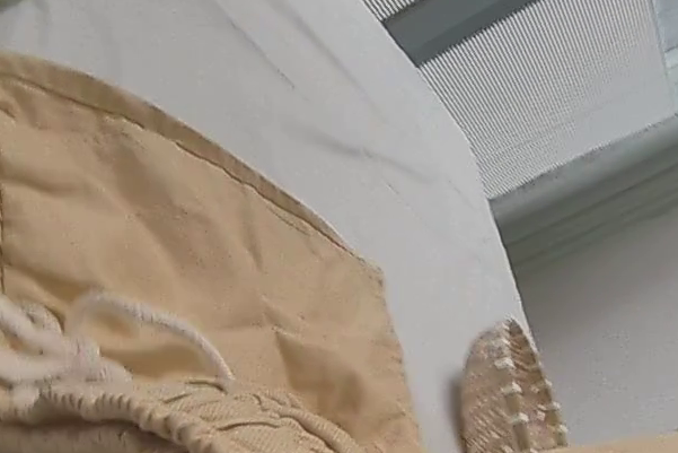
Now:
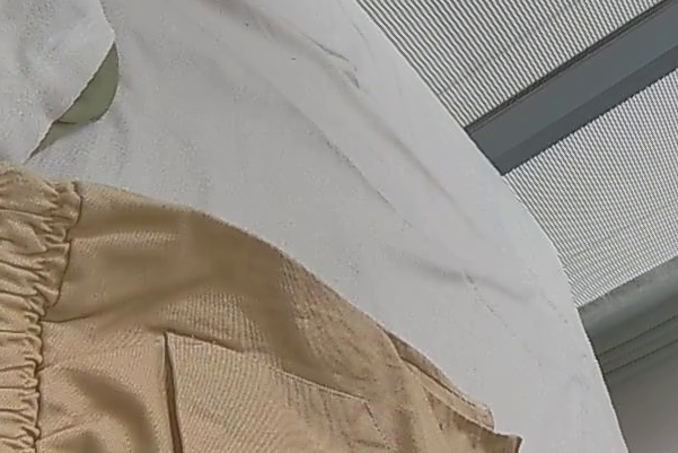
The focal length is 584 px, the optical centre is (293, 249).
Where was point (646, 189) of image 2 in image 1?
[559, 87]
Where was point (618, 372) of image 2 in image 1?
[528, 261]
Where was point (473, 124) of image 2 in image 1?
[397, 14]
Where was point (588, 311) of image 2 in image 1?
[499, 201]
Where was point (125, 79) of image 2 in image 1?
out of view
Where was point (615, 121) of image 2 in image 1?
[530, 20]
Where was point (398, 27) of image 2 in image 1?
out of view
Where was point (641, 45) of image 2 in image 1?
out of view
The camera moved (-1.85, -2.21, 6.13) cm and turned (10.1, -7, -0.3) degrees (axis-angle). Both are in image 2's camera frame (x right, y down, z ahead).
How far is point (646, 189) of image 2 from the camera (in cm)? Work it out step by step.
Same point in image 1: (559, 87)
Lens distortion: too large to triangulate
Estimated depth ~ 149.1 cm
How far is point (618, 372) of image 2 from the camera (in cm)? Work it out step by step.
Same point in image 1: (528, 261)
Lens distortion: too large to triangulate
Estimated depth ~ 190.1 cm
